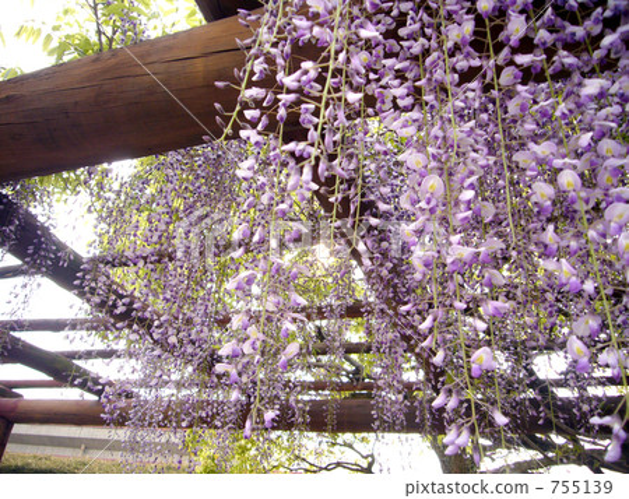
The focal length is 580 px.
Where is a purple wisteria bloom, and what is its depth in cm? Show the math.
Location: (579, 354)
Edges: (570, 336), (586, 371)
Size in the image = √((586 − 570)² + (371 − 336)²) = 38 px
Real size ≈ 2.3 cm
Depth = focal length × real size / size in the image = 580 × 2.3 / 38 = 35.1 cm
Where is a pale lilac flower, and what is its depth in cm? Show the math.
Location: (615, 435)
Edges: (608, 415), (617, 460)
Size in the image = √((617 − 608)² + (460 − 415)²) = 46 px
Real size ≈ 2.5 cm
Depth = focal length × real size / size in the image = 580 × 2.5 / 46 = 31.5 cm
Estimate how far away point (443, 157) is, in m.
0.394
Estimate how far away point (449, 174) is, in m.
0.404
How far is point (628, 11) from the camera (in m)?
0.397
